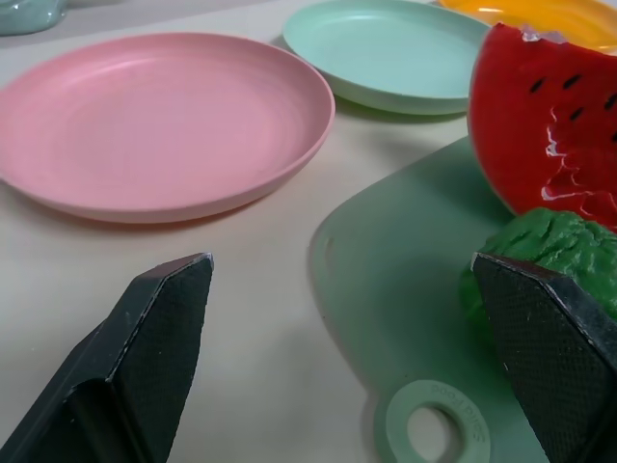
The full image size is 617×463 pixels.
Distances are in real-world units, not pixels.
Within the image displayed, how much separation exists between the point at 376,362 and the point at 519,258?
2.48 inches

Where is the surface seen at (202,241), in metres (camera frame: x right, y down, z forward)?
(-0.051, 0.004, 0.185)

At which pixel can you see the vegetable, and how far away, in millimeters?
[549,256], 118 millimeters

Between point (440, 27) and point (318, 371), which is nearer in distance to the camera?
point (318, 371)

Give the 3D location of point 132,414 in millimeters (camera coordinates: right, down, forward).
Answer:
(-28, 29, 61)

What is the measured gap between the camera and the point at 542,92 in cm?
17.2

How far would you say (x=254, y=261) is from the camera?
17.8cm

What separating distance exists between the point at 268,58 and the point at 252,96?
37 mm

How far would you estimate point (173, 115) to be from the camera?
0.253 m

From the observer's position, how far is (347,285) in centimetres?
16.7

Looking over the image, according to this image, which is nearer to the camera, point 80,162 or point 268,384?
point 268,384

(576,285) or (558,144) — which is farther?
(558,144)

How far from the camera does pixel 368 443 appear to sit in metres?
0.127

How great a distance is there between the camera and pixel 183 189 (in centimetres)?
20.5

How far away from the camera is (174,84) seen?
0.277 metres

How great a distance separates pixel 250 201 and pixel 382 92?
12.6 cm

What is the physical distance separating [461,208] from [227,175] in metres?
0.130

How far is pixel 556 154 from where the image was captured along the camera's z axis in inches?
6.85
